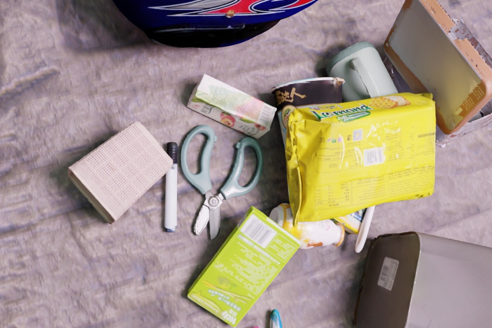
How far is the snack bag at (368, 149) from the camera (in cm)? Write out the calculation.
Endpoints: (284, 155), (435, 155)
True size ≈ 20.9 cm
Size in pixels = 435 - 284 = 151 px
Focal length ≈ 490 px
Distance from the camera = focal length * true size / size in pixels = 490 * 20.9 / 151 = 67.8 cm
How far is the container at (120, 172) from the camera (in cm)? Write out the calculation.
Endpoints: (85, 198), (155, 138)
True size ≈ 12.4 cm
Size in pixels = sqrt((155 - 85)^2 + (198 - 138)^2) = 92 px
Distance from the camera = focal length * true size / size in pixels = 490 * 12.4 / 92 = 66.0 cm
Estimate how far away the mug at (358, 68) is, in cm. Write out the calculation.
Endpoints: (348, 46), (373, 97)
True size ≈ 8.8 cm
Size in pixels = sqrt((373 - 348)^2 + (97 - 46)^2) = 57 px
Distance from the camera = focal length * true size / size in pixels = 490 * 8.8 / 57 = 75.6 cm
